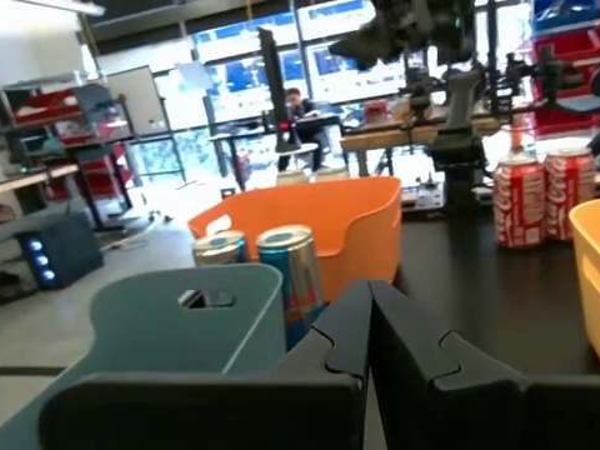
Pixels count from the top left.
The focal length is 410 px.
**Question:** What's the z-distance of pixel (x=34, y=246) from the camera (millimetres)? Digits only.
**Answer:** 3251

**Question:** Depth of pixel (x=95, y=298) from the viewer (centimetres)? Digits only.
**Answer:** 38.6

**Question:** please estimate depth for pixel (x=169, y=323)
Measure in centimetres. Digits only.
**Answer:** 41.9

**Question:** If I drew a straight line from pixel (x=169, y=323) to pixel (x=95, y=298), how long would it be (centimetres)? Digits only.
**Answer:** 7.3

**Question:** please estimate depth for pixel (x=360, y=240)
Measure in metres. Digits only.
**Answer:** 0.461

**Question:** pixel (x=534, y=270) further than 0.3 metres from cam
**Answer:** Yes

